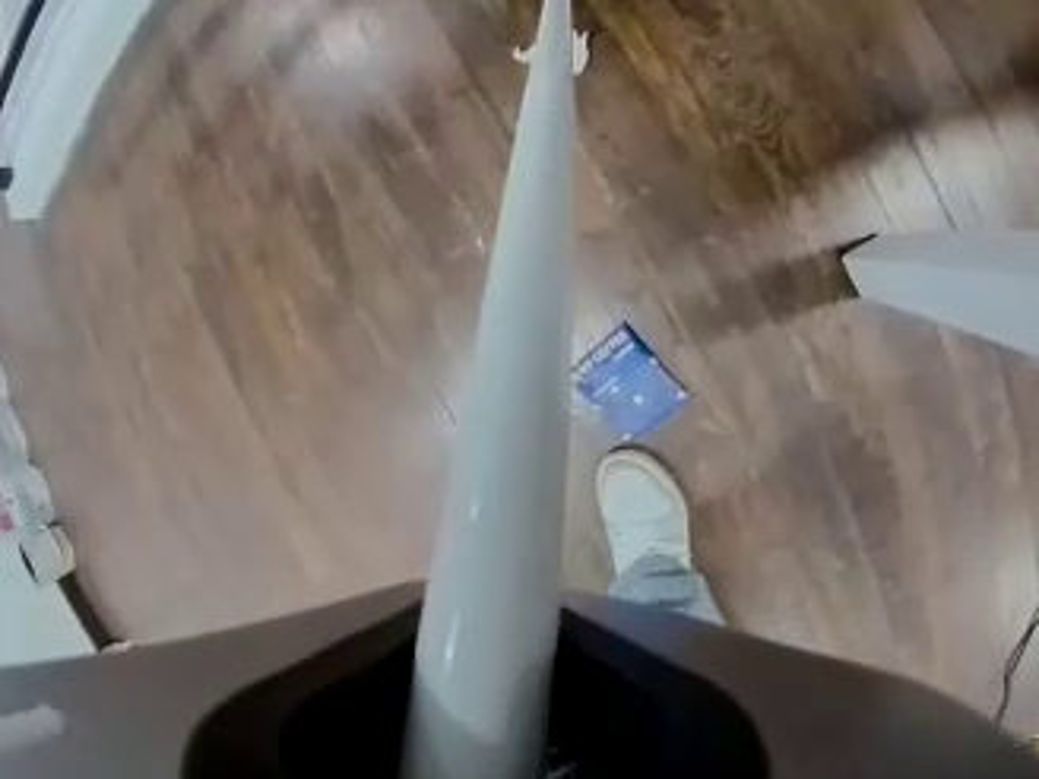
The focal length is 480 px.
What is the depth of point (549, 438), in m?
0.10
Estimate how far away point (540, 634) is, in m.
0.08
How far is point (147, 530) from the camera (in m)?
1.14
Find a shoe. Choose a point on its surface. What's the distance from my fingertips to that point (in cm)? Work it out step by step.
Where the fingertips would meet: pixel (468, 567), depth ≈ 10.7 cm
Shoe: pixel (644, 508), depth ≈ 57.6 cm
Ahead = object depth - fingertip depth = 57.6 - 10.7 = 46.9 cm
Right of the fingertips ≈ 19.3 cm
Down from the fingertips ≈ 15.8 cm
Distance = sqrt(ahead^2 + right^2 + down^2) = sqrt(46.9^2 + 19.3^2 + 15.8^2) = 53.1 cm
